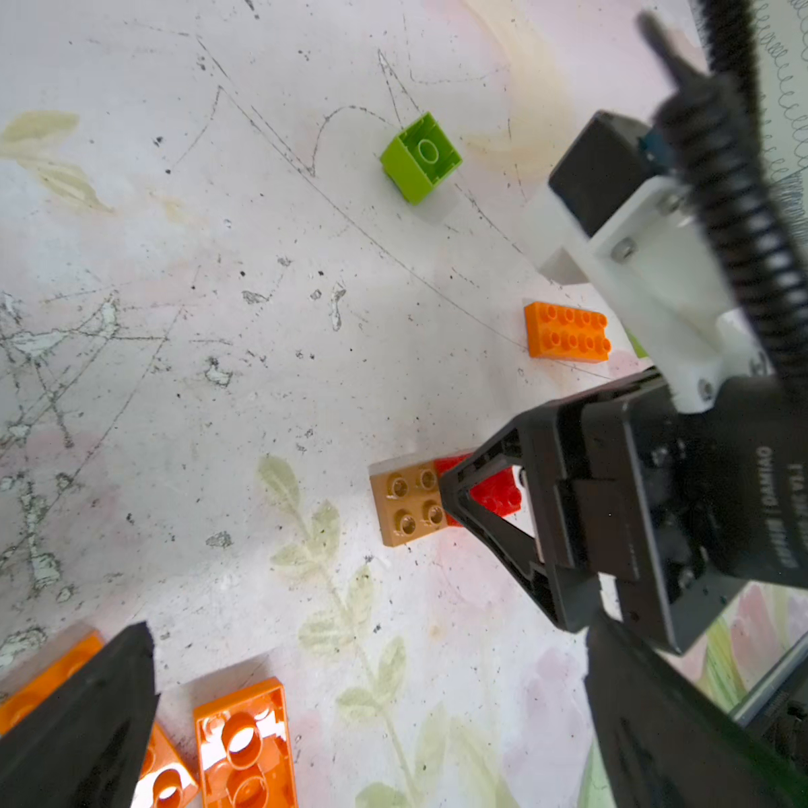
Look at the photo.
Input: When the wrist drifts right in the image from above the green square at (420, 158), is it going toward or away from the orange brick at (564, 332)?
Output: toward
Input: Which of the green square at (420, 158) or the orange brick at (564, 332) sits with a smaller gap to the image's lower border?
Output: the orange brick
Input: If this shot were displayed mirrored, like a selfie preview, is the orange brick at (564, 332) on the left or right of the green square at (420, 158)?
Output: left
